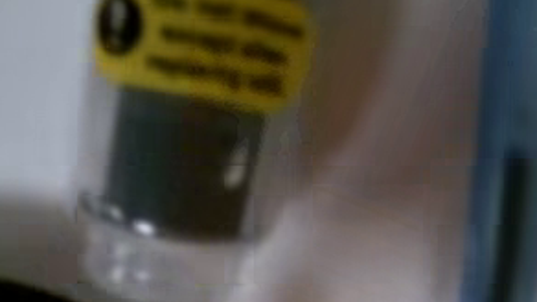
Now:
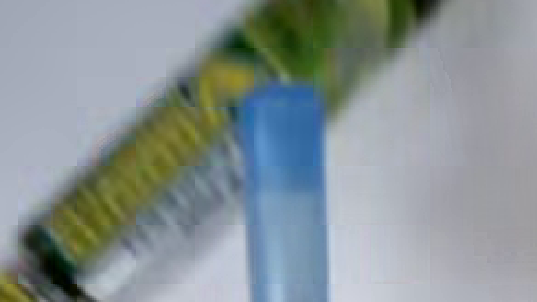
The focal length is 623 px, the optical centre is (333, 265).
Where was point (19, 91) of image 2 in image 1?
out of view
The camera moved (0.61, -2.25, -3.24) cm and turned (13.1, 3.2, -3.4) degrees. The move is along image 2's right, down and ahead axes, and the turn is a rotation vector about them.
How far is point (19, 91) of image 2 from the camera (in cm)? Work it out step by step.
Same point in image 1: out of view, so can't triangulate
Estimated depth ≈ 17.3 cm
